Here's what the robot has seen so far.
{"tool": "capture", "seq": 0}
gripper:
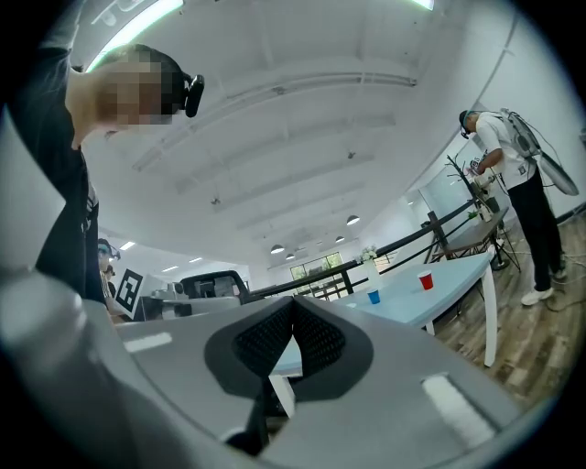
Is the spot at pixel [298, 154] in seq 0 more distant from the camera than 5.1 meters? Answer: No
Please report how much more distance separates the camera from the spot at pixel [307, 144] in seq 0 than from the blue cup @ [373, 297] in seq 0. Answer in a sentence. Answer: Seen from the camera, the spot at pixel [307, 144] in seq 0 lies further off than the blue cup @ [373, 297] in seq 0 by about 2.20 meters.
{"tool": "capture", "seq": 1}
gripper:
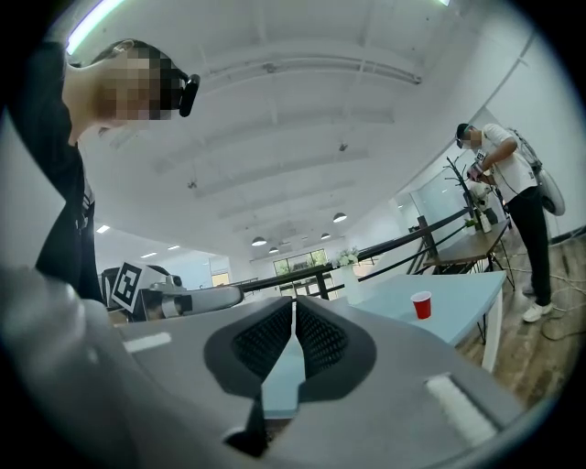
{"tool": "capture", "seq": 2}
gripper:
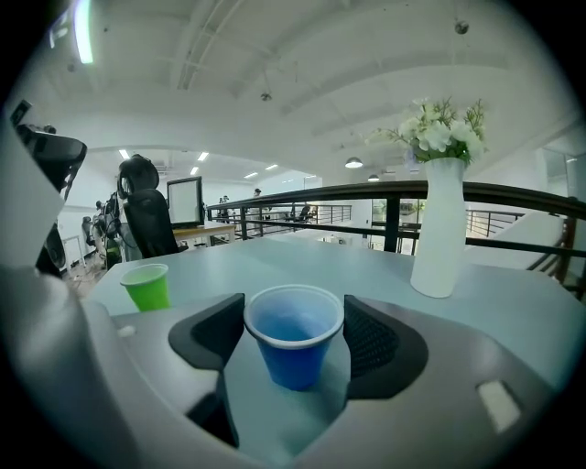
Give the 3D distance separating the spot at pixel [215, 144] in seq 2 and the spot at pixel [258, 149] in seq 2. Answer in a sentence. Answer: The Euclidean distance from the spot at pixel [215, 144] in seq 2 to the spot at pixel [258, 149] in seq 2 measures 1.21 meters.
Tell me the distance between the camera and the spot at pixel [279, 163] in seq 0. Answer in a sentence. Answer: The spot at pixel [279, 163] in seq 0 lies at roughly 3.19 meters from the camera.
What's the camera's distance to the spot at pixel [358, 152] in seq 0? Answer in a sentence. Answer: The distance from the camera to the spot at pixel [358, 152] in seq 0 is 3.51 meters.
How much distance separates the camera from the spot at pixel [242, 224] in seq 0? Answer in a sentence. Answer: As far as I can tell, the spot at pixel [242, 224] in seq 0 is 5.25 meters from the camera.
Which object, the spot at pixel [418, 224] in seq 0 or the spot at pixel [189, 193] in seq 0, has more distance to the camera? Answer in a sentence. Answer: From the camera's viewpoint, the farther of the spot at pixel [418, 224] in seq 0 and the spot at pixel [189, 193] in seq 0 is the spot at pixel [418, 224] in seq 0.
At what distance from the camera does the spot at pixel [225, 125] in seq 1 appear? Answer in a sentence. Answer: The z-distance from the camera to the spot at pixel [225, 125] in seq 1 is 2.04 meters.
